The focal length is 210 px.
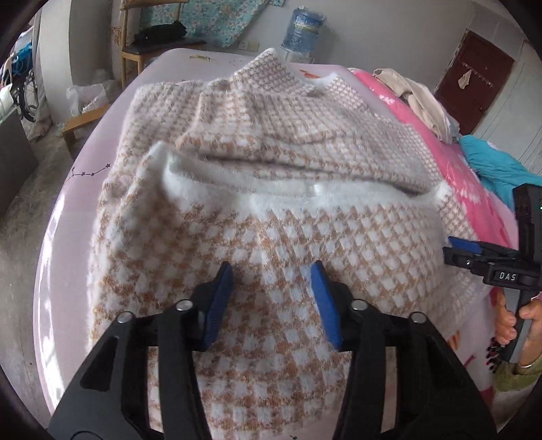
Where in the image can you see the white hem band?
(288, 194)

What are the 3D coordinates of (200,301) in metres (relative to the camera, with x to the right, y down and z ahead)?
(-0.030, 0.036, 0.078)

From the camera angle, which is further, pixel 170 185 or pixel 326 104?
pixel 326 104

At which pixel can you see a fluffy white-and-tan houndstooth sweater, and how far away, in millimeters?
(305, 169), 179 millimeters

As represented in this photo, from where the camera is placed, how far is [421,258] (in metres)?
0.139

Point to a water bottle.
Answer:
(305, 30)

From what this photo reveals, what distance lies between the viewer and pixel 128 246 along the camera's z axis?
93mm

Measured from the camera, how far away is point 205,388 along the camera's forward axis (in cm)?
7.5

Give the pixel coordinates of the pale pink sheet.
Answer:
(78, 202)

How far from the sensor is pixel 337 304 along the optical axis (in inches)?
3.08

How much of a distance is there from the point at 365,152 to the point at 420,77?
286.4 cm

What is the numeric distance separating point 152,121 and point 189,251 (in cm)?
15.2

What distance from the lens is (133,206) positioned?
100 mm

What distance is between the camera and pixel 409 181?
0.679 feet

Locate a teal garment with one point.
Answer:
[491,166]

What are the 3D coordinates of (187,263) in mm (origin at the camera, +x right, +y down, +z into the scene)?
(-49, 28, 111)

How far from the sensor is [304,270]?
0.121 meters

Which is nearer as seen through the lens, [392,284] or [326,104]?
[392,284]

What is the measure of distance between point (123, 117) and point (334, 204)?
0.269 metres

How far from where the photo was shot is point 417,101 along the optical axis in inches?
18.46

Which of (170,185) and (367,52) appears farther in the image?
(367,52)

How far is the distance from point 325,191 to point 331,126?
10.6 cm

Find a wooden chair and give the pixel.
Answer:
(152,44)
